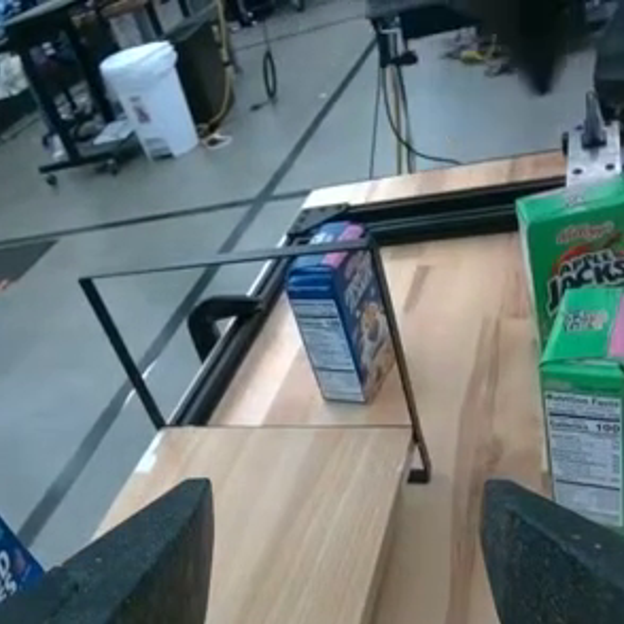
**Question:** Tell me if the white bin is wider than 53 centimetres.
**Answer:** nope

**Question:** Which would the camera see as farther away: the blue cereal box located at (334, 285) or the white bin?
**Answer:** the white bin

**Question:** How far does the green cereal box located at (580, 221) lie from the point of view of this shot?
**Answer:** 44.2 centimetres

